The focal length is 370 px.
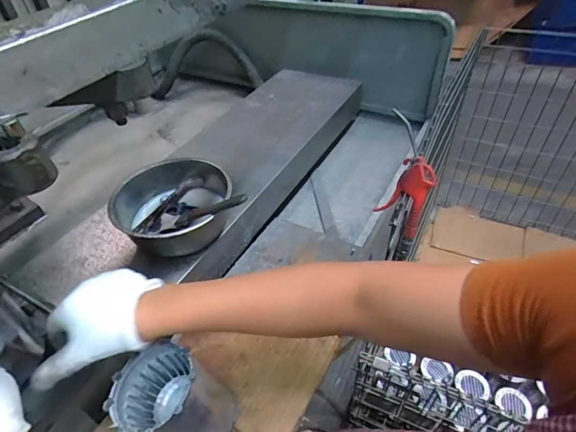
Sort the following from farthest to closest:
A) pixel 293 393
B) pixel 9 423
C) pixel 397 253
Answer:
pixel 397 253
pixel 293 393
pixel 9 423

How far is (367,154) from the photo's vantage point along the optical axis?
3.148 feet

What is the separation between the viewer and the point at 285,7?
3.145ft

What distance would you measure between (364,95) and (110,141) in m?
0.734

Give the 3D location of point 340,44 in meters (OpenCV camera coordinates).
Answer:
(0.136, -0.442, 0.955)

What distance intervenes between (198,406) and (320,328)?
15.2 cm

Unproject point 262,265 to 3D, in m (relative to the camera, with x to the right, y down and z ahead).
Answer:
(-0.045, 0.086, 0.653)

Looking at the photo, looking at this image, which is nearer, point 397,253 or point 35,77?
point 35,77

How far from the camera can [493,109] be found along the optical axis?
120.3cm

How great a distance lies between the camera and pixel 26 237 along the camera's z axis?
84.5 centimetres

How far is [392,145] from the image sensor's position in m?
0.941

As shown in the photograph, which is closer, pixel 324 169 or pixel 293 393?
pixel 293 393

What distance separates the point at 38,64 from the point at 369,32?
82.8cm

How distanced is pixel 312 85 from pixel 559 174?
3.113 feet

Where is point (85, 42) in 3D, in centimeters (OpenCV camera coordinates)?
(-13.9, -12.0, 25.6)

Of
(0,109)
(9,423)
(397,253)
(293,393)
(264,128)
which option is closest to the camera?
(0,109)

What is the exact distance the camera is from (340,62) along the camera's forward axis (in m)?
1.003

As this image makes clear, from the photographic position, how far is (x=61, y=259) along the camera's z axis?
0.612 metres

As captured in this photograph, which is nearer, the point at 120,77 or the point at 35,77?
the point at 35,77

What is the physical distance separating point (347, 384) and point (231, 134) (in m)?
0.866

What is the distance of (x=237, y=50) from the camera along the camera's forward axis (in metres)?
1.137

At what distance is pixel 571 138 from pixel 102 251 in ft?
4.561

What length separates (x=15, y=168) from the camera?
212 mm
